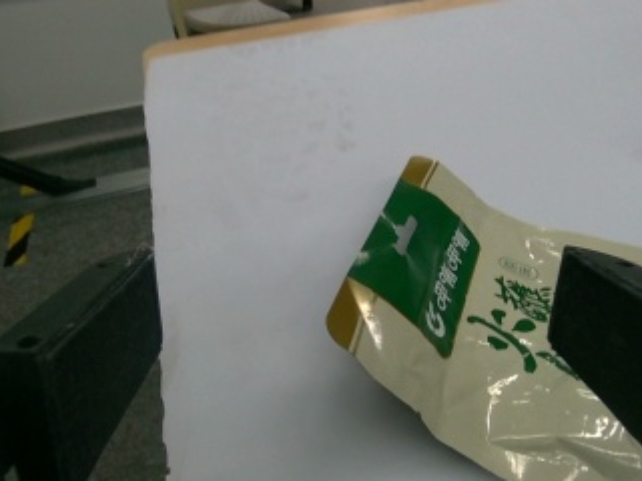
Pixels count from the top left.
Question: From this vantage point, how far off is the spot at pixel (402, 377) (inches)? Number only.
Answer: 5.7

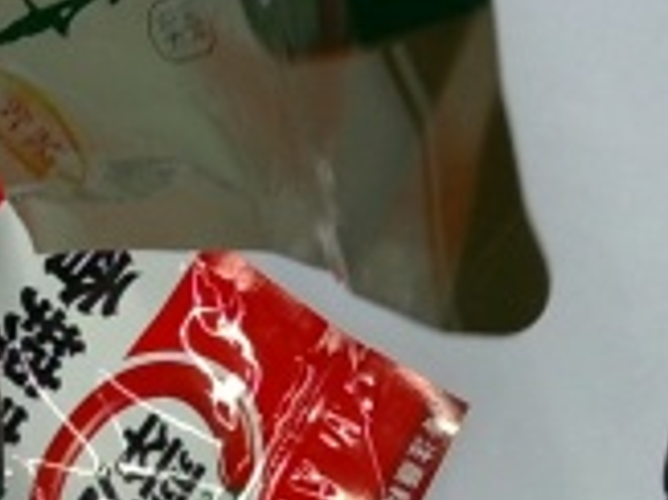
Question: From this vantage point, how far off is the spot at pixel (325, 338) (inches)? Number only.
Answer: 11.5

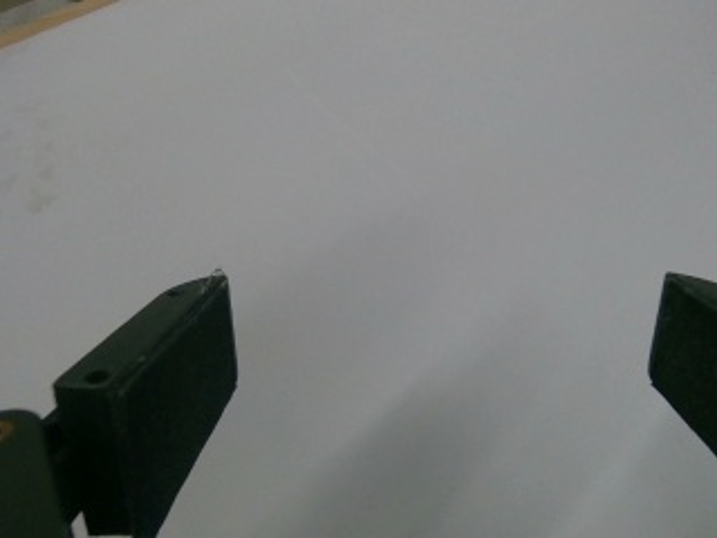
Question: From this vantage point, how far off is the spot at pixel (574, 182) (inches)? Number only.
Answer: 7.6

